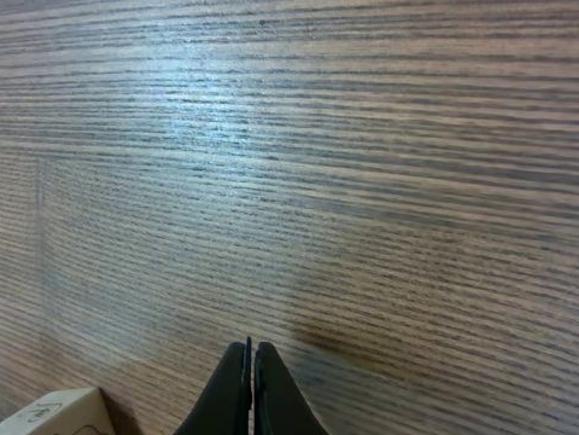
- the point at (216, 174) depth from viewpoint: 10.8 centimeters
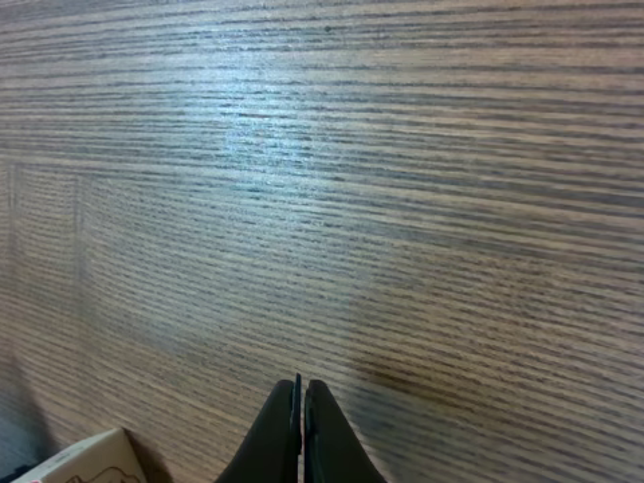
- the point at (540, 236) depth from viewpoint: 8.8 centimeters
